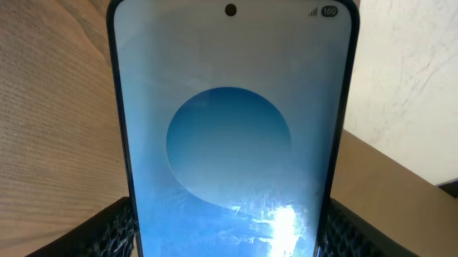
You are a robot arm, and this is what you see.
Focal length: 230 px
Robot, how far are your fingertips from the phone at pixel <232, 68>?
0.057 m
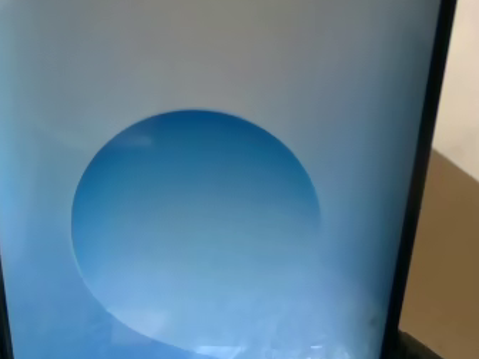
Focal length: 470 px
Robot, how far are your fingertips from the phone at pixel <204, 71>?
0.057 m
